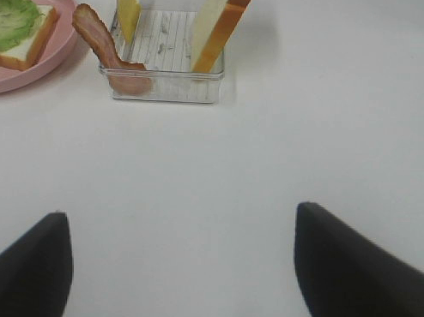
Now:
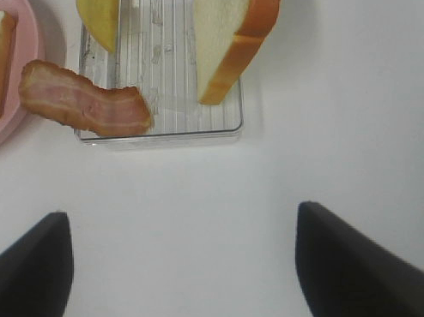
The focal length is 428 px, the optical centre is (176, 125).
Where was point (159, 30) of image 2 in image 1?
[165, 36]
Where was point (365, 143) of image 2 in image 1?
[308, 115]
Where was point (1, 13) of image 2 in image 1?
[50, 6]
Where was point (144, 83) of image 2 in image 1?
[149, 64]
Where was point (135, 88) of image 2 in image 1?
[142, 64]
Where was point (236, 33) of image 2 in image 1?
[227, 2]
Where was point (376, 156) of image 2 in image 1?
[316, 123]
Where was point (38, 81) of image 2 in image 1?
[85, 17]
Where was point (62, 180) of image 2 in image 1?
[73, 115]
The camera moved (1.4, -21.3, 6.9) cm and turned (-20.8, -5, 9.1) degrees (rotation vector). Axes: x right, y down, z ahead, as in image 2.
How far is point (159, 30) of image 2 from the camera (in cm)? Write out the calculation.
In image 1: (165, 36)
Lens distortion: small
Without the rotation = (165, 36) rotated by (20.8, 5, -9.1) degrees = (174, -147)
Disparity in y = -147 − 30 = -177 px
Pixels from centre = -147 − 125 = -272 px
Depth = (focal length × move down − pixels from centre × move ahead) ÷ disparity = (428 × (-21.3) − (-272) × 6.9) ÷ (-177) = (-9116.4 − (-1876.8)) ÷ (-177) = -7239.6 ÷ (-177) = 40.9 cm
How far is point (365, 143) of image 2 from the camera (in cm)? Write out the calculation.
In image 1: (308, 115)
Lens distortion: small
Without the rotation = (308, 115) rotated by (20.8, 5, -9.1) degrees = (347, -79)
Disparity in y = -79 − 143 = -222 px
Pixels from centre = -79 − 125 = -204 px
Depth = (focal length × move down − pixels from centre × move ahead) ÷ disparity = (428 × (-21.3) − (-204) × 6.9) ÷ (-222) = (-9116.4 − (-1407.6)) ÷ (-222) = -7708.8 ÷ (-222) = 34.7 cm
